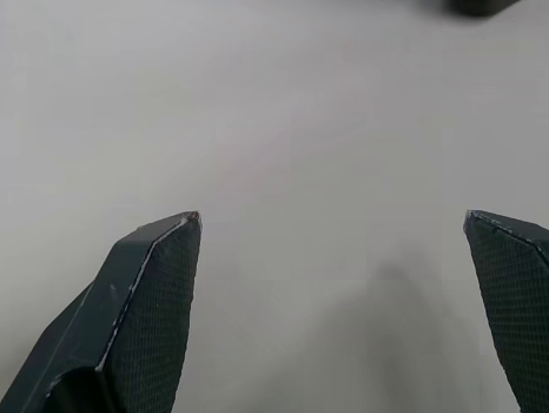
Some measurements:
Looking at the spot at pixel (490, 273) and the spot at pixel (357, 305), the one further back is the spot at pixel (357, 305).
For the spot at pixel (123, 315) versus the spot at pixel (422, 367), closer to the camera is the spot at pixel (123, 315).
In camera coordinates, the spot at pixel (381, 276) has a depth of twelve centimetres.
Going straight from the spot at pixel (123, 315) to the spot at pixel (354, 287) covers six centimetres.
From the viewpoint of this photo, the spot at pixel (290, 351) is eleven centimetres away.
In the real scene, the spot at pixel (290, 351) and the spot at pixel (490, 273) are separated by five centimetres, point to point.
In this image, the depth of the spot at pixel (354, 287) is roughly twelve centimetres.
